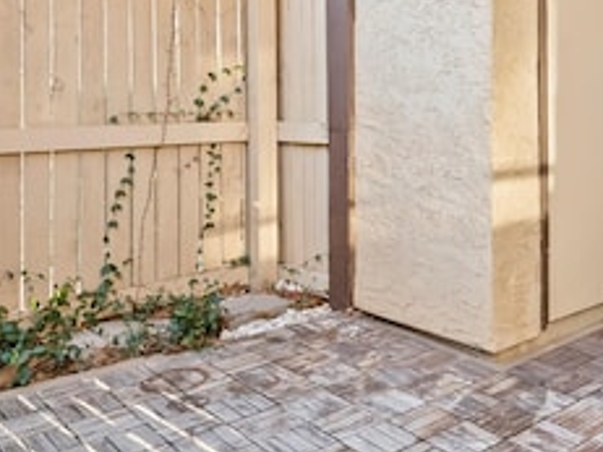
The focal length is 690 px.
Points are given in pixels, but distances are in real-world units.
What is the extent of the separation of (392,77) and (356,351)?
1.08 metres

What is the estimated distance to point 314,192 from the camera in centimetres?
355

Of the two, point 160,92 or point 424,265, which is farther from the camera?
point 160,92

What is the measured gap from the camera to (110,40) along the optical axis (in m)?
3.32

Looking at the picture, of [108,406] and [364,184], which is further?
[364,184]

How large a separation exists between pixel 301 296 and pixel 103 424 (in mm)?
1400

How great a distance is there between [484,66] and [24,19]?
192 centimetres

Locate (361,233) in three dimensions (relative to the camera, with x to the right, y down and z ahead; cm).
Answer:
(28, 3, 309)

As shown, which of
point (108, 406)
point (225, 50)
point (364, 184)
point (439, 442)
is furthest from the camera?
point (225, 50)

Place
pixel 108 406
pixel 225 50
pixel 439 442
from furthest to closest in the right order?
1. pixel 225 50
2. pixel 108 406
3. pixel 439 442

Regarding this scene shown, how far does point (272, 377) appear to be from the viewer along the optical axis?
2588mm

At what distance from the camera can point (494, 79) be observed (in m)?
2.36

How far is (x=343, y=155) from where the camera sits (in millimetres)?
3080

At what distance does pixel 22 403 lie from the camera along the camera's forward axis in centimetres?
261

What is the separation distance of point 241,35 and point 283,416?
2.07m

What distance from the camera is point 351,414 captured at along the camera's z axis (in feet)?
7.31

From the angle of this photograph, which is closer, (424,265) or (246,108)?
(424,265)

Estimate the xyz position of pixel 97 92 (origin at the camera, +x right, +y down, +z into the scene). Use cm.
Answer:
(-85, -61, 333)

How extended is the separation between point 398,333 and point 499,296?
532 mm

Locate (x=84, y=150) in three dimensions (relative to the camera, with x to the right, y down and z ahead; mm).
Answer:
(-883, -357, 3331)

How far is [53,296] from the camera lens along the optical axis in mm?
3325

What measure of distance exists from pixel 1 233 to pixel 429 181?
172 centimetres

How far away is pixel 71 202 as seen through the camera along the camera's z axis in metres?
3.35
